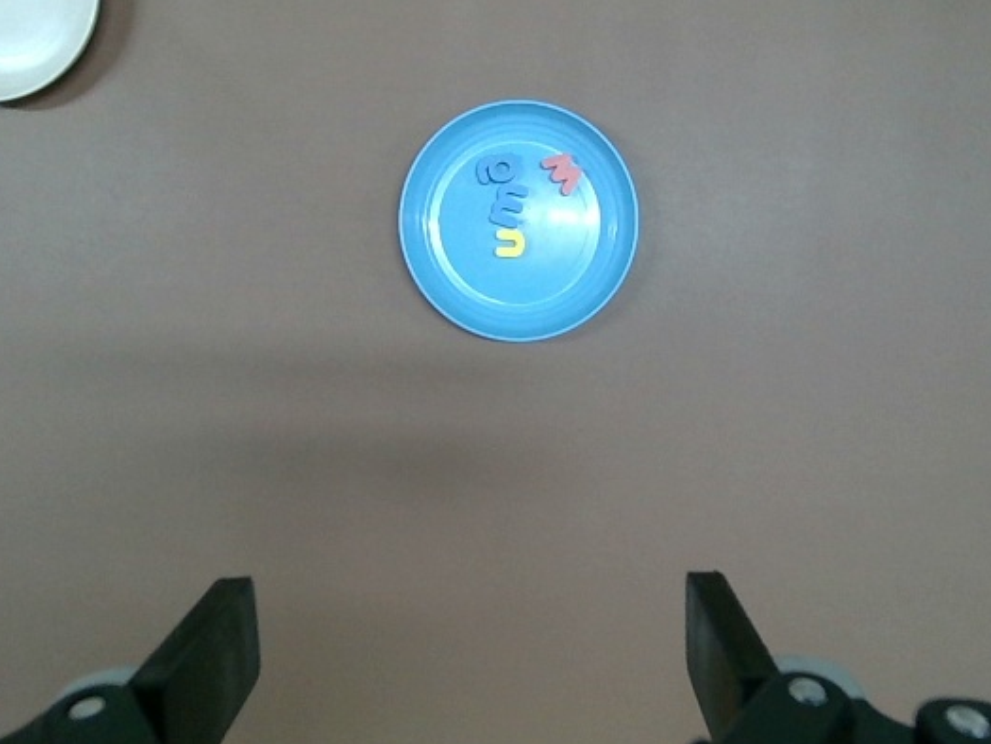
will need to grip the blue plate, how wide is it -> 7.7 in or so.
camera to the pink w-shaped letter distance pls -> 24.2 in.
